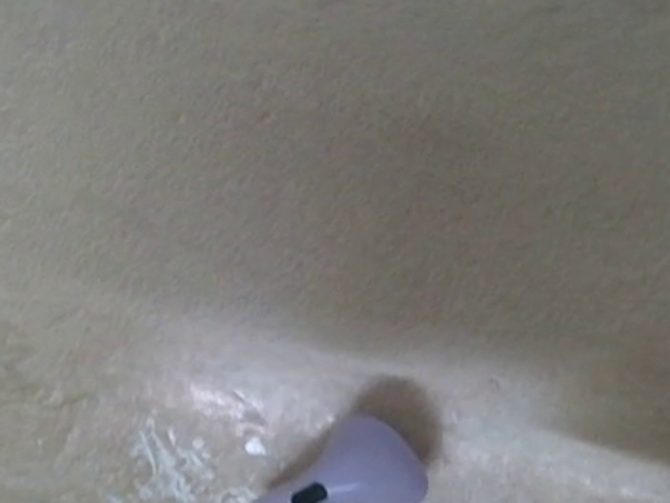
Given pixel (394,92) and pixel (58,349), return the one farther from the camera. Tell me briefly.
Comparing pixel (58,349) and pixel (394,92), the more distant object is pixel (58,349).
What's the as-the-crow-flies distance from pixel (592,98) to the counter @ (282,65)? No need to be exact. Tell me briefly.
The estimated distance from the counter @ (282,65) to pixel (592,98) is 0.04 m.
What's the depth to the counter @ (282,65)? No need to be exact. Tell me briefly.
Measured from the camera, the counter @ (282,65) is 0.11 m away.
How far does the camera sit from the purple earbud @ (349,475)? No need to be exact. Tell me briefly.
Along the camera's viewing axis, the purple earbud @ (349,475) is 0.11 m out.
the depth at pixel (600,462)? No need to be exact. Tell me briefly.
From the viewpoint of this photo, pixel (600,462) is 0.11 m away.
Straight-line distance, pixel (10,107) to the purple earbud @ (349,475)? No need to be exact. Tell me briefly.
The distance separating pixel (10,107) and the purple earbud @ (349,475) is roughly 0.08 m.
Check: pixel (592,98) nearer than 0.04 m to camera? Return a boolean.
false
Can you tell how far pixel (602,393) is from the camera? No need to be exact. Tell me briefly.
Pixel (602,393) lies at roughly 0.11 m from the camera.
